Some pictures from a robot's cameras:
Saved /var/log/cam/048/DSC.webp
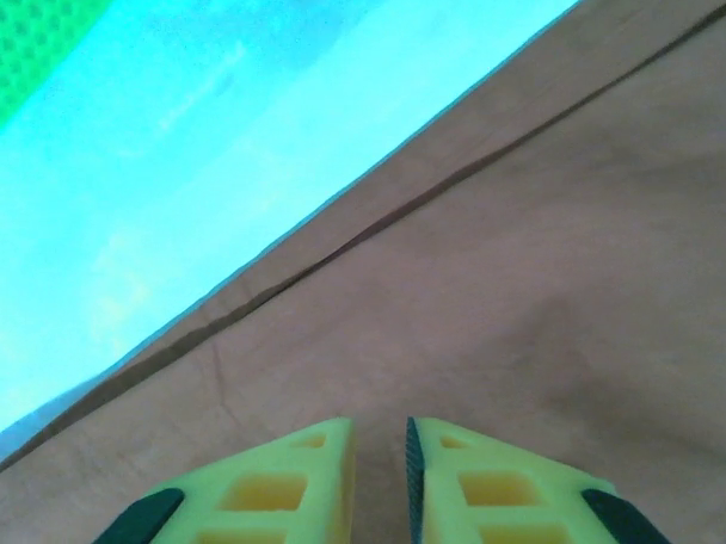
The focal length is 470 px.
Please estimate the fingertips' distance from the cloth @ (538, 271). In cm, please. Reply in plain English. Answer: The cloth @ (538, 271) sits 11.6 cm from the gripper's fingertips.
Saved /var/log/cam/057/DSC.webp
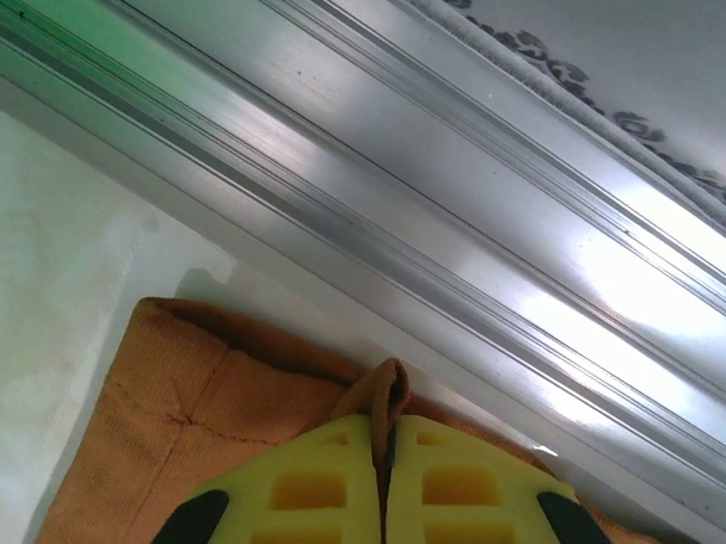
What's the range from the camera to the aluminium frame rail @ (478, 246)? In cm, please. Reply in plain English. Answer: The camera sees the aluminium frame rail @ (478, 246) at a depth of 9.4 cm.
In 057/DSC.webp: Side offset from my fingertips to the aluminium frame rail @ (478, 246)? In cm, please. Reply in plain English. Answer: Taken left-right from the claw, the aluminium frame rail @ (478, 246) is located 1.9 cm right.
